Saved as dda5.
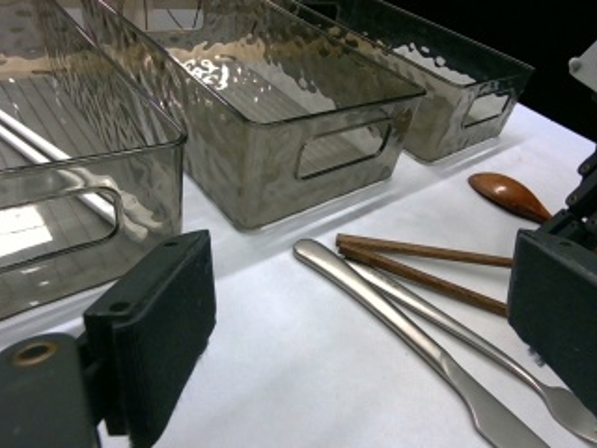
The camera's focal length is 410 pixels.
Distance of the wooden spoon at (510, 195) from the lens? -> 0.325 metres
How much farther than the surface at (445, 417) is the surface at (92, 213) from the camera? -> 0.059 metres
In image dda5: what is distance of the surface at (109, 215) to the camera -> 0.243 metres
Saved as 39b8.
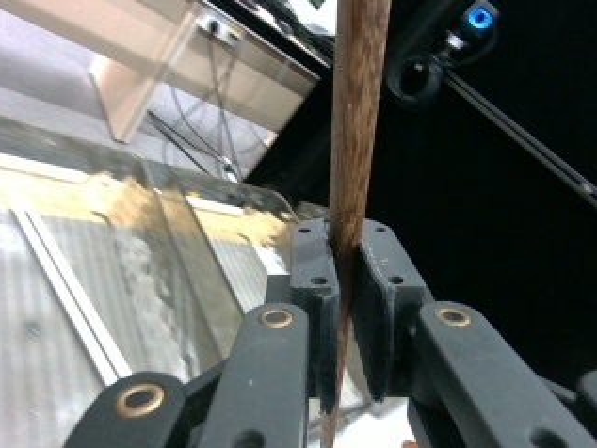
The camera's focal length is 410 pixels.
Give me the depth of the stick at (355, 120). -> 0.079 metres
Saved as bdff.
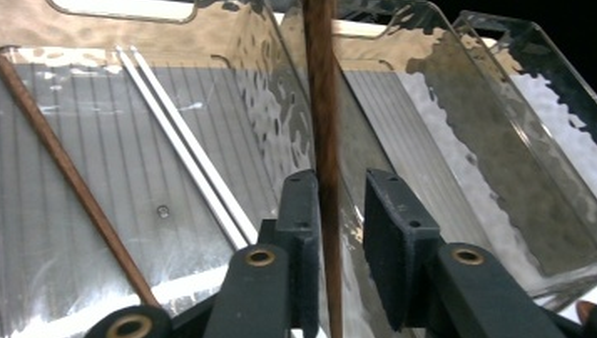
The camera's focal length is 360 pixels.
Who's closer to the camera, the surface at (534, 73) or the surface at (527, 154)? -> the surface at (527, 154)
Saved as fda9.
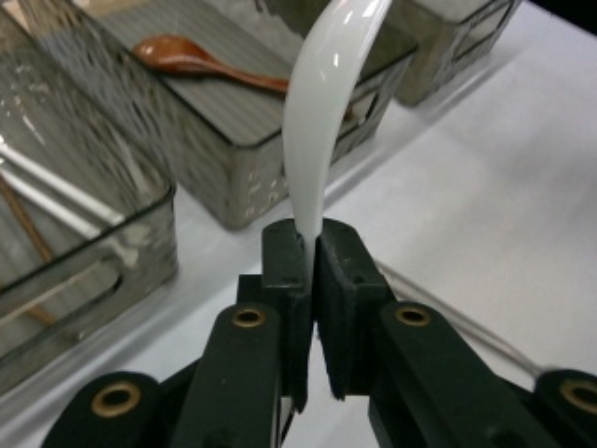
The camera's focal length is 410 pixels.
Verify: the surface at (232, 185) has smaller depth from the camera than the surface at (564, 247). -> yep
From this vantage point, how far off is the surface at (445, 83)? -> 0.358 metres
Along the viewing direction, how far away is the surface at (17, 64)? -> 0.255 metres
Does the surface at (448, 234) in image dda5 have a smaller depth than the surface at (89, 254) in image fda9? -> nope
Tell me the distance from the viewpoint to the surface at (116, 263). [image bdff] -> 0.191 metres
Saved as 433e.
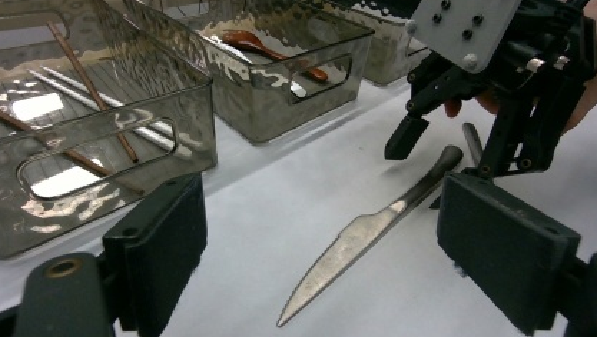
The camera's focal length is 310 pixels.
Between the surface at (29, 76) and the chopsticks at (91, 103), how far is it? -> 0.103 metres
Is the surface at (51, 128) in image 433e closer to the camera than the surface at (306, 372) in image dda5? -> yep
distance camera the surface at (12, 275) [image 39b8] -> 0.289 metres
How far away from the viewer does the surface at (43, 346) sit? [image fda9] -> 0.171 metres
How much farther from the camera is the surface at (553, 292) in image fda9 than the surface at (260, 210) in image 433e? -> 0.041 metres
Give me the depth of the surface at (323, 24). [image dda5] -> 0.402 metres
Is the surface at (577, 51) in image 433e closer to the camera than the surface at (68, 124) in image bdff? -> yep
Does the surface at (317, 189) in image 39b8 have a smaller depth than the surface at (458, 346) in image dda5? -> nope
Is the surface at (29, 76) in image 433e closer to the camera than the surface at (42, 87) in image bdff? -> nope
